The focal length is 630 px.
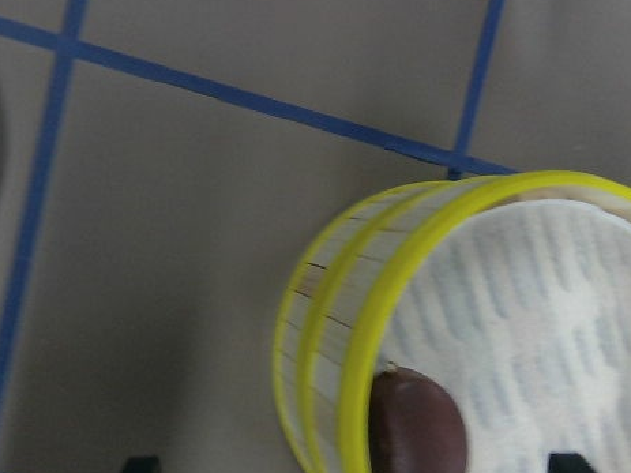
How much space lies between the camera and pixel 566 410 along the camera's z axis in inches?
13.42

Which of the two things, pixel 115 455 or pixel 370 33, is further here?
pixel 370 33

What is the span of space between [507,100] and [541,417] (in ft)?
0.680

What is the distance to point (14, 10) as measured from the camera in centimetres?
33.4

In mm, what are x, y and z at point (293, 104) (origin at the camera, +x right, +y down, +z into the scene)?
(-13, -80, 382)

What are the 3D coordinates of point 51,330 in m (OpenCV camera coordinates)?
(-0.146, 0.052, 0.346)

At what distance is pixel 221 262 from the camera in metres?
0.373

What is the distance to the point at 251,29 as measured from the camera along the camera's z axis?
373 millimetres

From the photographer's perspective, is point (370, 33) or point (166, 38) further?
point (370, 33)

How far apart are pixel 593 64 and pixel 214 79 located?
26.5 cm

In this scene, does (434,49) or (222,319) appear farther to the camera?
(434,49)

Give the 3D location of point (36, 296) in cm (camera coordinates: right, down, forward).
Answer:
(-15.3, 3.3, 34.3)

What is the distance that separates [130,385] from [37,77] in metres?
0.179

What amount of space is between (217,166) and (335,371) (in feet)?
0.492

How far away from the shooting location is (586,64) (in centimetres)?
44.2

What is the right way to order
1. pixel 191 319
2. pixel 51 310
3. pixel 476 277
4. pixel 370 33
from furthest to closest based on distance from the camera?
pixel 370 33
pixel 191 319
pixel 51 310
pixel 476 277

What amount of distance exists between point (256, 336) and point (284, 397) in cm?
4.2

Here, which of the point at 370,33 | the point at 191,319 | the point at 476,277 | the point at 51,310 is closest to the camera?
the point at 476,277

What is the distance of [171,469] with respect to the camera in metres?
0.367

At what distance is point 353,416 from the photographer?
266 mm

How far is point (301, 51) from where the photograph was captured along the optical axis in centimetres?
38.2

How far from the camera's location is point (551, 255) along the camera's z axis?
1.096 feet

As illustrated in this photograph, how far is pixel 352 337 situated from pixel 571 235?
0.463 ft
